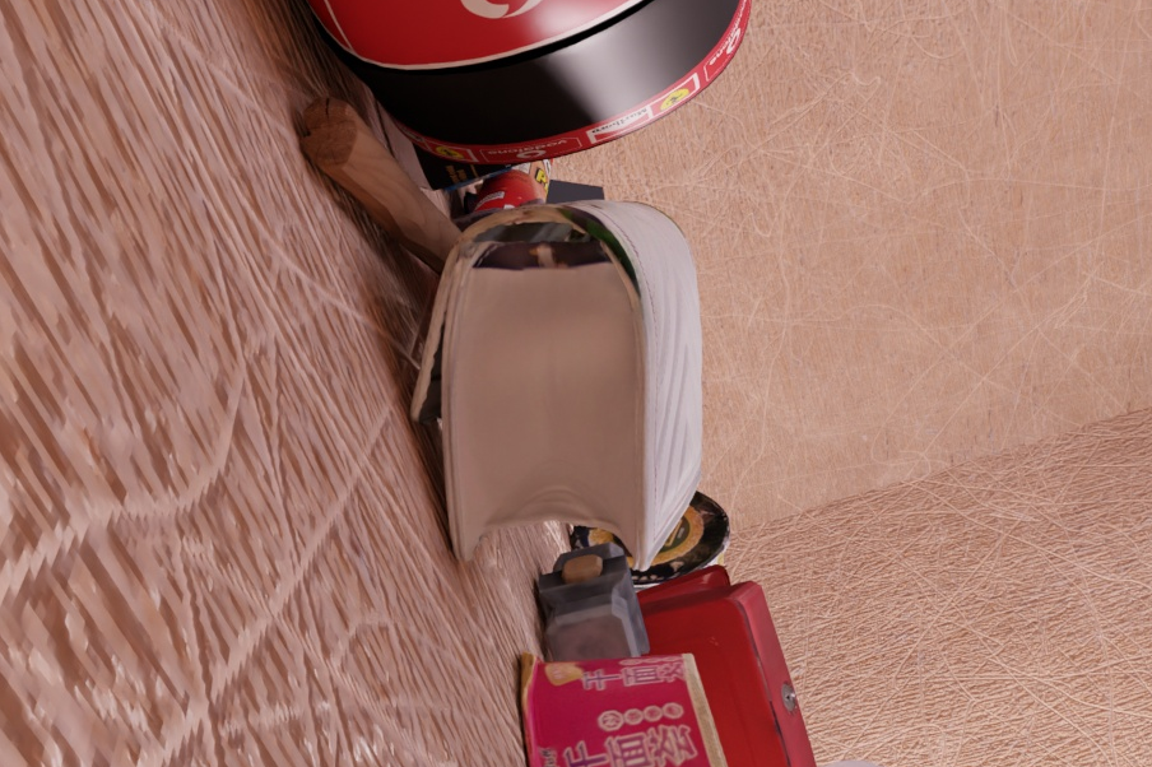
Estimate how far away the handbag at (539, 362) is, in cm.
51.3
